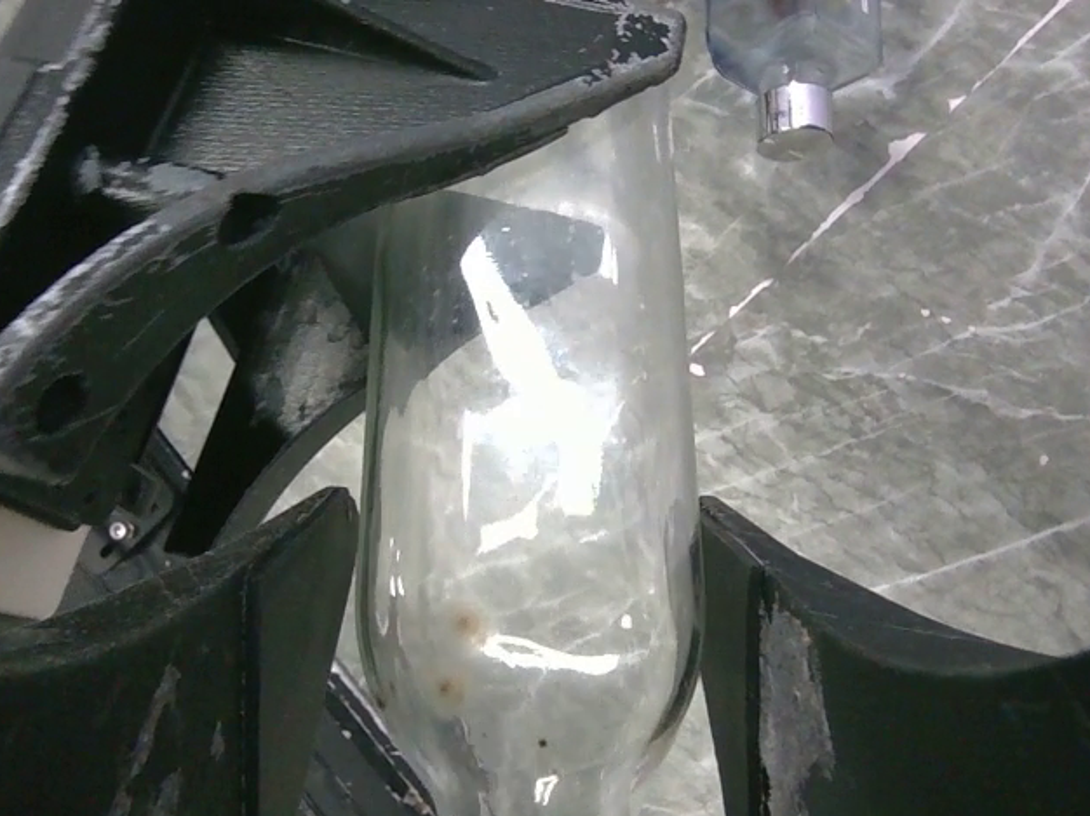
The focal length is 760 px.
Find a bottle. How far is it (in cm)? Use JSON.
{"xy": [526, 592], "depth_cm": 11.4}
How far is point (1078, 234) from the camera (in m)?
0.39
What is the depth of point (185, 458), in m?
0.45
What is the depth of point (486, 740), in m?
0.11
